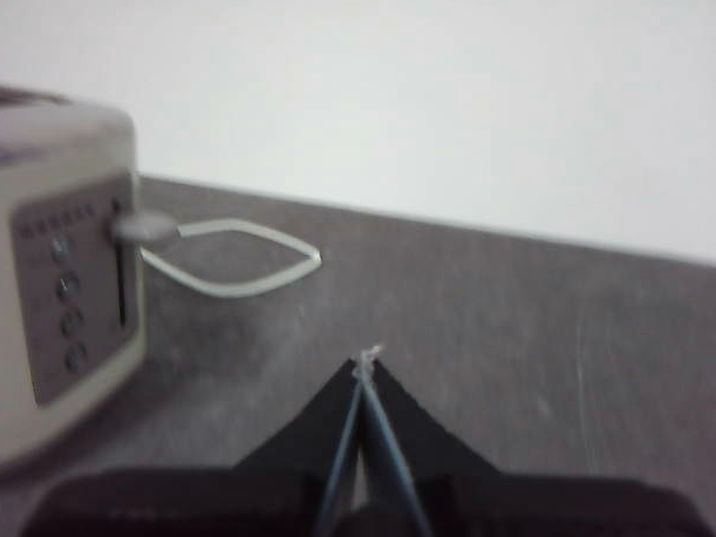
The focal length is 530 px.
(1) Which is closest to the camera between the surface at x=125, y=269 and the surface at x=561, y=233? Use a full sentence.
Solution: Checking the surface at x=125, y=269 against the surface at x=561, y=233, the one with less depth is the surface at x=125, y=269.
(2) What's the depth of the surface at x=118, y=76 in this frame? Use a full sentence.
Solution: From where the picture was taken, the surface at x=118, y=76 is about 74.8cm away.
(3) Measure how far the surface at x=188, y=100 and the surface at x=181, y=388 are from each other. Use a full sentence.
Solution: The distance from the surface at x=188, y=100 to the surface at x=181, y=388 is 51.0cm.
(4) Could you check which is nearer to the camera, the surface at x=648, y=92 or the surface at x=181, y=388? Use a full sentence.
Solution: Of the surface at x=648, y=92 and the surface at x=181, y=388, nearest the camera position is the surface at x=181, y=388.
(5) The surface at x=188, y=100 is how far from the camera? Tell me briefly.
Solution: The surface at x=188, y=100 sits 74.5cm from the camera.
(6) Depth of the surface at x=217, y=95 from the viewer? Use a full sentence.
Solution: The range from the camera to the surface at x=217, y=95 is 73.6cm.
